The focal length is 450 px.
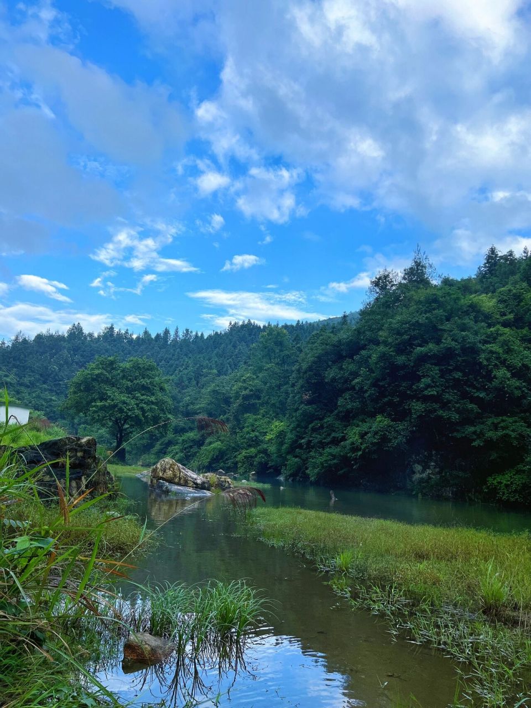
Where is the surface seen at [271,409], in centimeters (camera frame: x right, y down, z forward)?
(89, 772, 6356)

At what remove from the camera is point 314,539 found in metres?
12.5

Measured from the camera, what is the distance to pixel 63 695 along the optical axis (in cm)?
270

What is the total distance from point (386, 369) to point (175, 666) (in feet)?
111

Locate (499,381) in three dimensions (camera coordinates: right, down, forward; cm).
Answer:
(1612, 188, 3120)

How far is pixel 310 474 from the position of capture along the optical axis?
138 ft

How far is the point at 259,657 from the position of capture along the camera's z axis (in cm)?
561

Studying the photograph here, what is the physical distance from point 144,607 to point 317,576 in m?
4.10

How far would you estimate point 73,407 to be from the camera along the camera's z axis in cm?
4972

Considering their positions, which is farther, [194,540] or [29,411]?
[29,411]

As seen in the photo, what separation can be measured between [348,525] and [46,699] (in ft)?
42.4

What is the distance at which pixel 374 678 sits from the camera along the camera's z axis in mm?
5160

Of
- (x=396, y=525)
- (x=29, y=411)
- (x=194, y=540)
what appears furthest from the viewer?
(x=29, y=411)

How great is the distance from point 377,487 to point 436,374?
35.9 ft

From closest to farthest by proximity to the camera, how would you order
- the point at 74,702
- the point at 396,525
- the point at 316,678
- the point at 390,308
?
the point at 74,702, the point at 316,678, the point at 396,525, the point at 390,308

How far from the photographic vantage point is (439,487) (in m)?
33.2

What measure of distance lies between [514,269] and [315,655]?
190 ft

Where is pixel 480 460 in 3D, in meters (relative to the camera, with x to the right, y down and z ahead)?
(15.25, 7.54, 32.09)

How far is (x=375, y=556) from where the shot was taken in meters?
10.4

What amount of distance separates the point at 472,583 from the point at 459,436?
84.5 ft

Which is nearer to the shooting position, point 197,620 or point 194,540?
point 197,620

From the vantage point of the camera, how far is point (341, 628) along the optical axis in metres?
6.63

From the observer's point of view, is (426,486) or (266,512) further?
(426,486)
